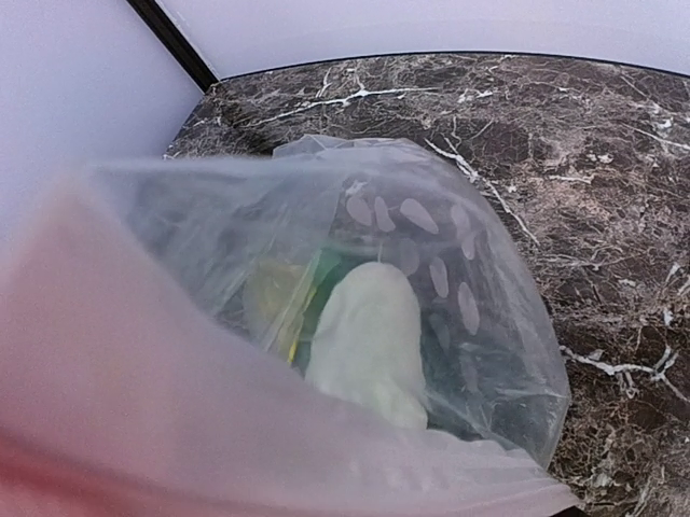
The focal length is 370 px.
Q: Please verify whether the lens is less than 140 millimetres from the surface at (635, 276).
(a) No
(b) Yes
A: a
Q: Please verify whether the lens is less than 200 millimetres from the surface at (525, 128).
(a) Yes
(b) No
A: b
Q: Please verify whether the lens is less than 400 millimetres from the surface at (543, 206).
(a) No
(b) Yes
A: b
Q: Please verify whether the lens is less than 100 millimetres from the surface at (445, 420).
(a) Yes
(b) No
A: b
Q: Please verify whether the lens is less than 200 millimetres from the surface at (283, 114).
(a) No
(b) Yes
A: a
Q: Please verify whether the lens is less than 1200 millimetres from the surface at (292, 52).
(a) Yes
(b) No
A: a
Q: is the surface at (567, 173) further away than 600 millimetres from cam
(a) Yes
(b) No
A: b
